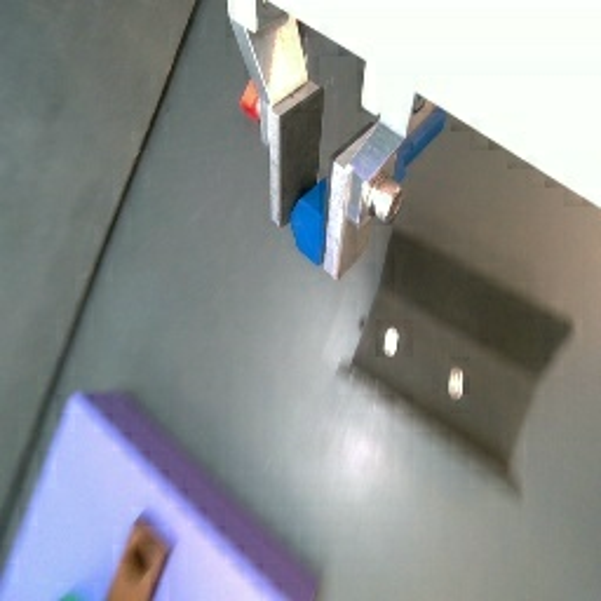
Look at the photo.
distant one of point column 454, row 97, point column 374, row 280 ... point column 374, row 280
farther of point column 127, row 320 and point column 238, row 522 ... point column 127, row 320
depth to point column 334, row 440 ... 294mm
